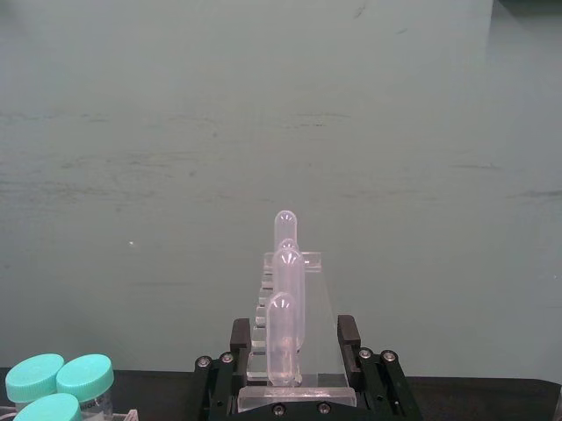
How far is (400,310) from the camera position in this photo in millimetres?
673

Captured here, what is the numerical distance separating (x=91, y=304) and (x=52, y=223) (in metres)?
0.181

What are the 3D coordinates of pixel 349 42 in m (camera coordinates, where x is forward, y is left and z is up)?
(0.551, -0.111, 0.271)

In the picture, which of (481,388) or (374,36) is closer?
(481,388)

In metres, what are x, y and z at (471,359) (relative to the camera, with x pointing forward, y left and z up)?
(0.702, -0.394, -0.303)

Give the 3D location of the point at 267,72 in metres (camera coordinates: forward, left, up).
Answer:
(0.562, 0.020, 0.227)

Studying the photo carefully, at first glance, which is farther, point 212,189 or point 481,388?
point 212,189

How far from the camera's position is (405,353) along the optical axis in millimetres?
706

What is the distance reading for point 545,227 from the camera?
624mm

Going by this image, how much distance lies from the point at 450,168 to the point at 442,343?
35.6cm

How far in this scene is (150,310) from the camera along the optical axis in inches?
27.52

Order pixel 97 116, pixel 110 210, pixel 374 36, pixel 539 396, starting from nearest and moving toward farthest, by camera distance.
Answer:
1. pixel 539 396
2. pixel 374 36
3. pixel 97 116
4. pixel 110 210

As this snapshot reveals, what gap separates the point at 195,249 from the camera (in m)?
0.656

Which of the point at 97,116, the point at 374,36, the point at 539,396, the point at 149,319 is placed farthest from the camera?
the point at 149,319

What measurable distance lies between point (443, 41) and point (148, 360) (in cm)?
82.4

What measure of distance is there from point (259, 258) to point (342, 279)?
162mm

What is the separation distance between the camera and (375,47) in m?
0.553

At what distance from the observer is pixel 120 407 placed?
35.7cm

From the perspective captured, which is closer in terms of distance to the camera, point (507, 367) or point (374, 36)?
point (374, 36)

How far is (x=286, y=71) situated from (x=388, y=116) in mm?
184

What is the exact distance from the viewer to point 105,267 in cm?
67.4

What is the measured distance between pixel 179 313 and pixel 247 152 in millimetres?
358

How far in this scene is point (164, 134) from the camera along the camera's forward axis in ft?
1.953
